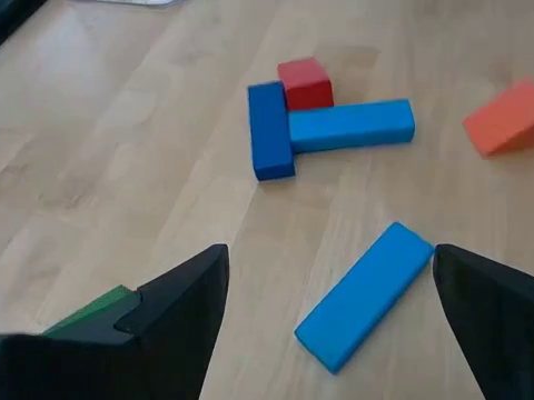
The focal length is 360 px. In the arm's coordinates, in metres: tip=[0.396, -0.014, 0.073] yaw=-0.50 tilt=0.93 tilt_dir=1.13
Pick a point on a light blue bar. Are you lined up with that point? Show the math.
Light blue bar: at (364, 296)
Going straight down, the gripper lands at: (328, 323)
Gap right in the picture: about 0.017 m
Gap up in the picture: about 0.012 m
Picture right, in the arm's axes = (cos(yaw), sin(yaw)) = (cos(-0.50), sin(-0.50)) = (0.878, -0.479)
Picture up, in the arm's axes = (-sin(yaw), cos(yaw)) = (0.479, 0.878)
Move = gap right * picture right + gap up * picture up = 0.017 * (0.878, -0.479) + 0.012 * (0.479, 0.878) = (0.021, 0.002) m
New position = tip + move = (0.396, -0.014) + (0.021, 0.002) = (0.417, -0.012) m
Length of the move = sqrt(0.021^2 + 0.002^2) = 0.021 m
Lined up (within 0.02 m)? 0.021 >= 0.02, so no
